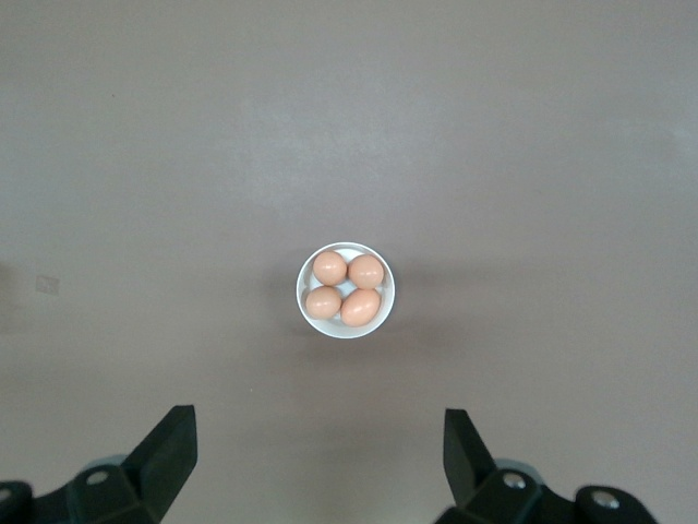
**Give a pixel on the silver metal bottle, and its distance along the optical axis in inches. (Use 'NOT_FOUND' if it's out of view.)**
NOT_FOUND

**Find the bowl and give the pixel. (Use 'NOT_FOUND' if it's out of view.)**
<346, 290>

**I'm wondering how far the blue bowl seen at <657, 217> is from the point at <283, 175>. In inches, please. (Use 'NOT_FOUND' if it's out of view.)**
NOT_FOUND

